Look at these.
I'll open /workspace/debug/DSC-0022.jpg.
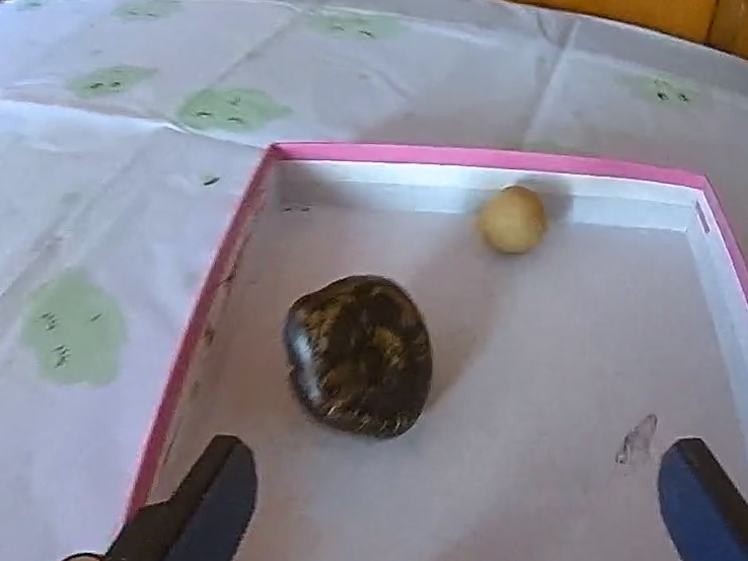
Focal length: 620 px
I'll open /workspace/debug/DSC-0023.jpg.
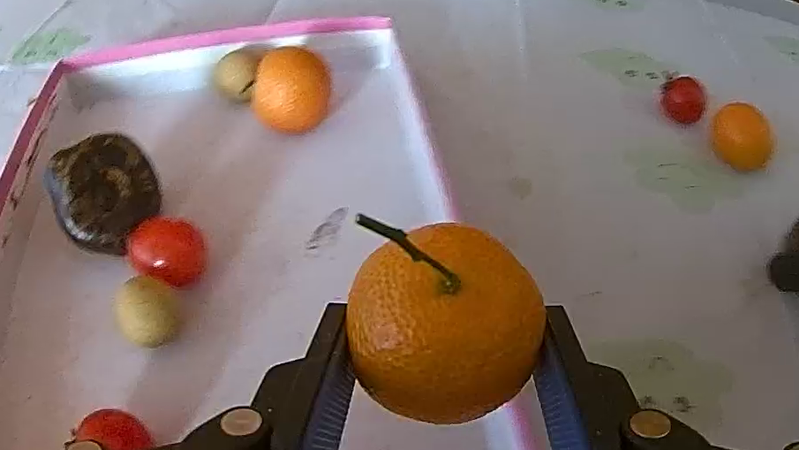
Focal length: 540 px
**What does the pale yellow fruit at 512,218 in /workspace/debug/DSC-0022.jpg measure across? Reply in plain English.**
The breadth of the pale yellow fruit at 512,218 in /workspace/debug/DSC-0022.jpg is about 1.1 inches.

